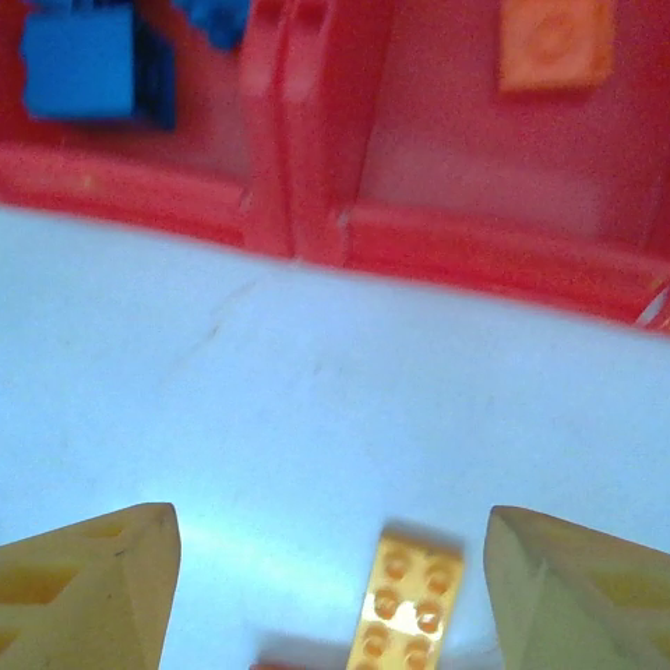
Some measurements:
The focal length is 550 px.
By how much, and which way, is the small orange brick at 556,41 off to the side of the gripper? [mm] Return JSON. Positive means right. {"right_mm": 69}
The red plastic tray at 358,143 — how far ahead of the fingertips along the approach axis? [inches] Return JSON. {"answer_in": 4.5}
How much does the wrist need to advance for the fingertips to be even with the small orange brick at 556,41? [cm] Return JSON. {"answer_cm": 12.3}
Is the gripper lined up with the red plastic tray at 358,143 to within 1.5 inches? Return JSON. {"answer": false}
